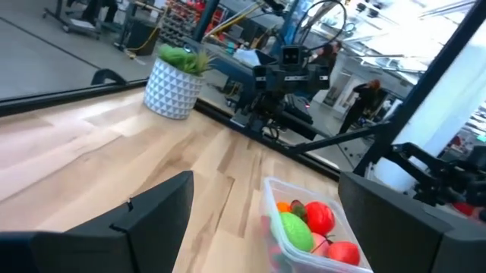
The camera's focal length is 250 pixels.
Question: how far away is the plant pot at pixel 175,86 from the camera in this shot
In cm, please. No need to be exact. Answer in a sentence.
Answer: The camera sees the plant pot at pixel 175,86 at a depth of 53 cm.

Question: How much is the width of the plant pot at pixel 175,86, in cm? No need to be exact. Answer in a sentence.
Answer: The plant pot at pixel 175,86 has a width of 11 cm.

